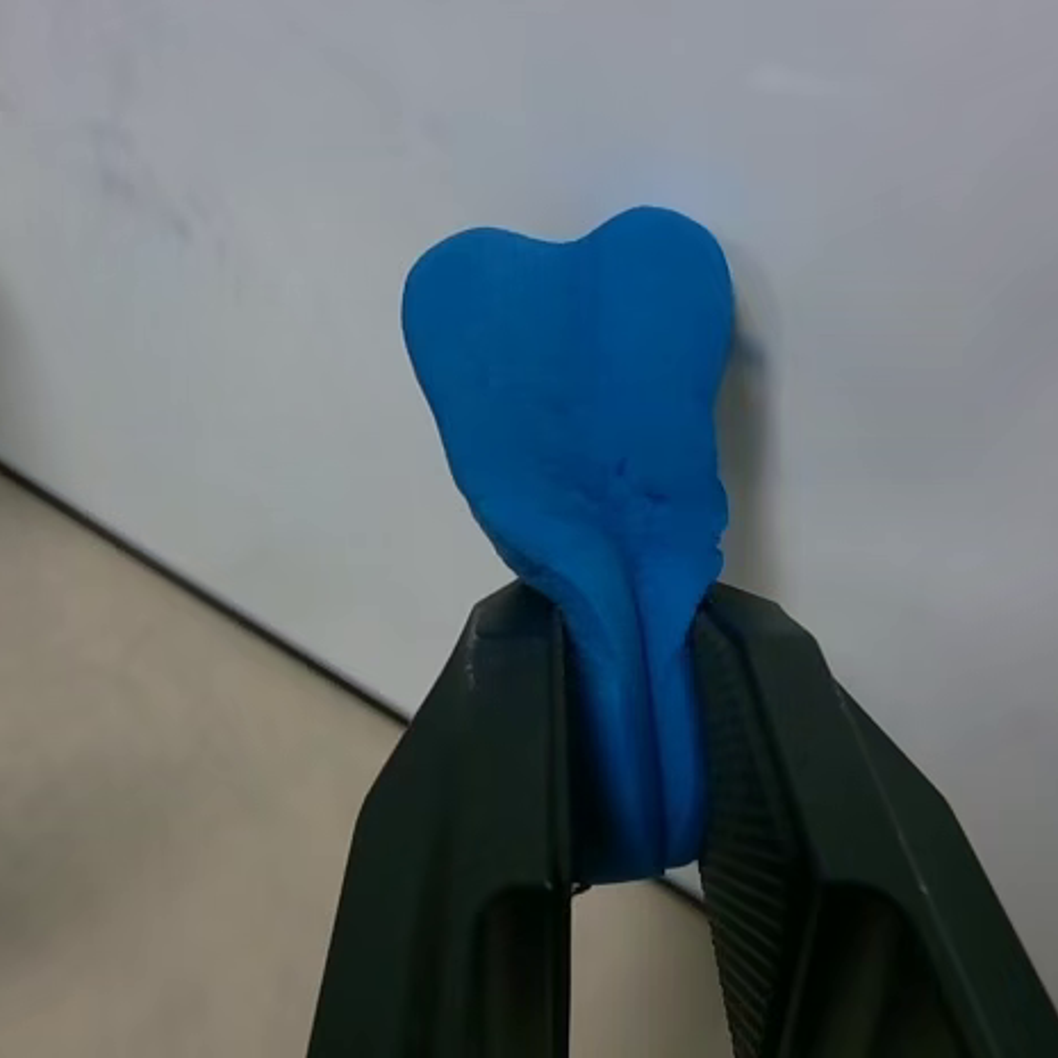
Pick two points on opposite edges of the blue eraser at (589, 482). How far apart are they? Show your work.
Physical size ≈ 6.3 cm
Edges: (559, 244), (641, 877)
Size in the image = √((641 - 559)² + (877 - 244)²) = 638 px
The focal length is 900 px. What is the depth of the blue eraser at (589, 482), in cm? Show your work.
Distance = focal length · physical size / size in the image = 900 · 6.3 / 638 = 8.9 cm
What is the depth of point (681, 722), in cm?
7.8
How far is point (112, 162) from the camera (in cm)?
13.1
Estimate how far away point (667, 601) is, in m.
0.086
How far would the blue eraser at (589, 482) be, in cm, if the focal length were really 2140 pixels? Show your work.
Distance = focal length · physical size / size in the image = 2140 · 6.3 / 638 = 21.1 cm
